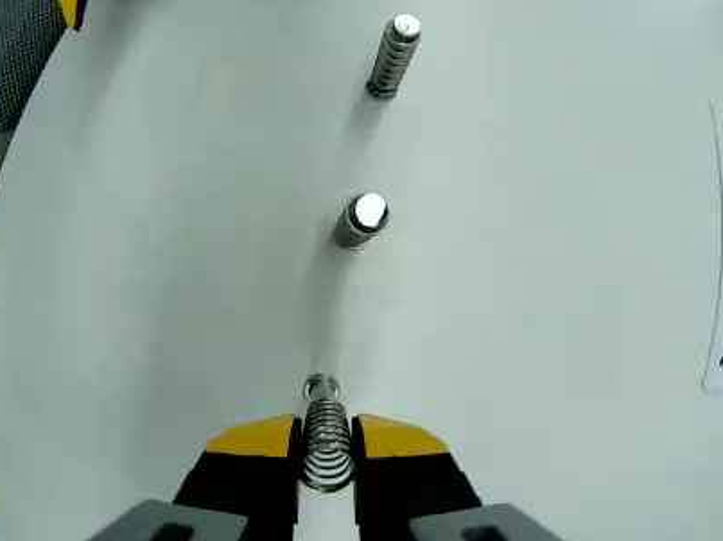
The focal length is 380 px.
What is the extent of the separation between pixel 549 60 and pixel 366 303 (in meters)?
0.21

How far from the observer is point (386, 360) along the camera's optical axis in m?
0.19

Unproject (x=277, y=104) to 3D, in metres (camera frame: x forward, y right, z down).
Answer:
(0.182, -0.044, -0.087)

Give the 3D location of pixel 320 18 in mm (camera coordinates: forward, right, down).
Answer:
(188, -22, -149)

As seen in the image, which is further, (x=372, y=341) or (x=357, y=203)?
(x=372, y=341)

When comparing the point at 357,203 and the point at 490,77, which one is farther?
the point at 490,77

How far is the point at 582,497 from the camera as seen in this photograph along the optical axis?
204 mm

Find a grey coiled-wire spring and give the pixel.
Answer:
[323, 461]

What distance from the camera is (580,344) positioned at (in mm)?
204

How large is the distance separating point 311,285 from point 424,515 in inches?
5.10

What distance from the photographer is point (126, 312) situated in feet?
0.55

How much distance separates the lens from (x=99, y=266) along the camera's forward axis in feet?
0.54

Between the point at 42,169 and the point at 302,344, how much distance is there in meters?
0.19

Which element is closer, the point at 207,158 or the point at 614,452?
the point at 207,158

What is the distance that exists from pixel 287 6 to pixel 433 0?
0.10m

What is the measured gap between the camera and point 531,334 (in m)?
0.20

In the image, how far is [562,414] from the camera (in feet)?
0.66

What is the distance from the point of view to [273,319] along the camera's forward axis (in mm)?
179
